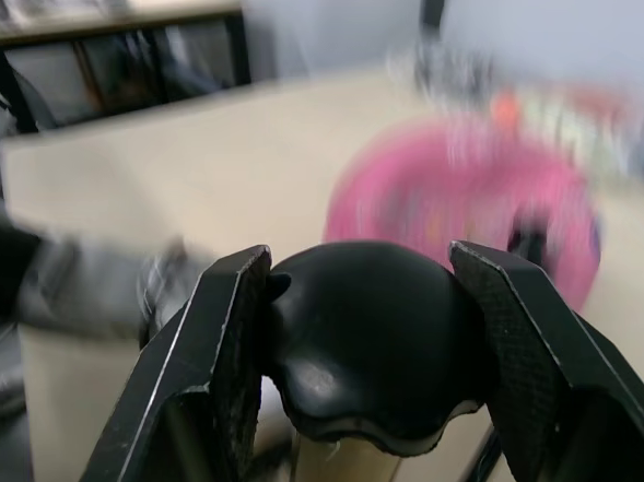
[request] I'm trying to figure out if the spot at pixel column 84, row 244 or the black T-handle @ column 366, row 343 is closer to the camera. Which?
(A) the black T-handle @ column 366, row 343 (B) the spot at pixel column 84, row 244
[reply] A
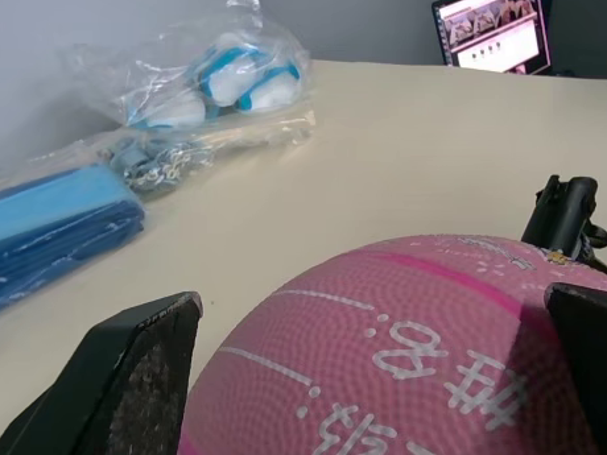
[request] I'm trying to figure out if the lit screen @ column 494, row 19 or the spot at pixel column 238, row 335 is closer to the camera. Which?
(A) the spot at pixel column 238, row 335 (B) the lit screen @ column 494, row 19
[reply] A
